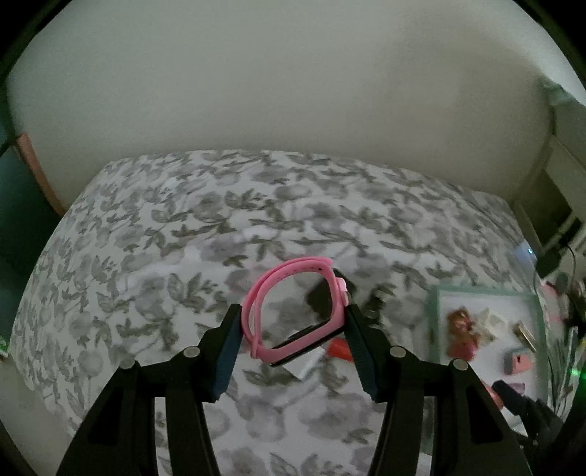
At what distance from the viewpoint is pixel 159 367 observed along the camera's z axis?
2.48 inches

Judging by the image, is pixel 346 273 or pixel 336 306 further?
pixel 346 273

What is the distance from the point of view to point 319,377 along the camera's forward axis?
230mm

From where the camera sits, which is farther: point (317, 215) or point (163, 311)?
point (317, 215)

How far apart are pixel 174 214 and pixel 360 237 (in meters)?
0.34

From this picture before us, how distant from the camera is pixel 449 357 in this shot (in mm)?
226

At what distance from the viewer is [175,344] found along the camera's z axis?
0.808 ft

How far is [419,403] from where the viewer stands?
4.6 centimetres

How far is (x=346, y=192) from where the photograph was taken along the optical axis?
1.321 feet

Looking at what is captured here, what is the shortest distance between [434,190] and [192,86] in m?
0.62

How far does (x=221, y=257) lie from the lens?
32.3cm

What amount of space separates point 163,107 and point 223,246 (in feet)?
1.49

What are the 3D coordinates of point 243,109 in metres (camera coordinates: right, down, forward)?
(-0.112, -0.330, 0.439)

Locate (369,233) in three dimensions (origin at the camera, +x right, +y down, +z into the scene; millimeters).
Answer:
(125, -30, 348)

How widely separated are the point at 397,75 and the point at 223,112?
0.41 meters

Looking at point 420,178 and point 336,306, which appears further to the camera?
point 420,178

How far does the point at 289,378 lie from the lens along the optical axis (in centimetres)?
23.0
